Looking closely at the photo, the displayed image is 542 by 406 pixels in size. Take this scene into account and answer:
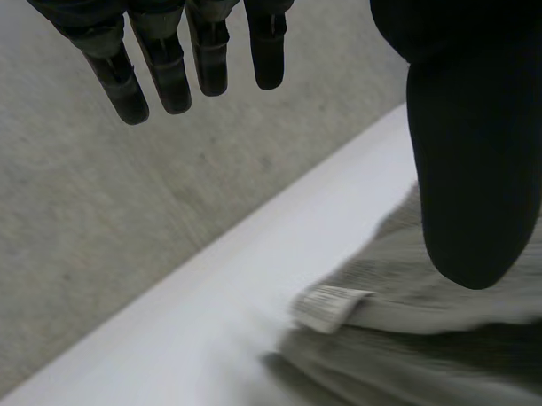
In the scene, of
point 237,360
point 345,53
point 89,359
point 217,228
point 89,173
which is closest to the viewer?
point 237,360

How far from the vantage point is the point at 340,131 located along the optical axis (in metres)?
0.832

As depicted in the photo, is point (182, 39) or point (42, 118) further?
point (182, 39)

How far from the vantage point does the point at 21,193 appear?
0.544 metres

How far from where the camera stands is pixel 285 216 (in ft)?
1.995

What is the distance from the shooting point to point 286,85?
76.8 centimetres

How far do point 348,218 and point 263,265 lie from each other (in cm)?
13.6

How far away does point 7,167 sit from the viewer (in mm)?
537

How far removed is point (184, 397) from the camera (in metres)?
0.321

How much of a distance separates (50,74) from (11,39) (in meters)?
0.067

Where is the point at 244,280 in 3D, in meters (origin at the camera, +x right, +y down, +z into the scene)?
(-0.036, 0.106, 0.475)

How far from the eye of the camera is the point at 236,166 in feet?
2.326

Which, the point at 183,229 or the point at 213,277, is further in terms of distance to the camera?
the point at 183,229

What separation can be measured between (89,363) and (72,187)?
10.85 inches

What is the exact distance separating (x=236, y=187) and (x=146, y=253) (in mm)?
211

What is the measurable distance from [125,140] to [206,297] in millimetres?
321

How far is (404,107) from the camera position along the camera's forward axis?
0.881 m

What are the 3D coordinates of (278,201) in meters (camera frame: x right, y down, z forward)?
(0.015, -0.003, 0.704)

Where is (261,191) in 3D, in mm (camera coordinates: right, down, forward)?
(-20, -23, 732)

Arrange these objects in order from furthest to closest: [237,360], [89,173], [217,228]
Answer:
[217,228] > [89,173] > [237,360]

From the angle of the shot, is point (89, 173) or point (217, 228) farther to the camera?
point (217, 228)

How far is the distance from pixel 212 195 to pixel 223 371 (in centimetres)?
40.3

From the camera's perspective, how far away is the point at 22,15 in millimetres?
553
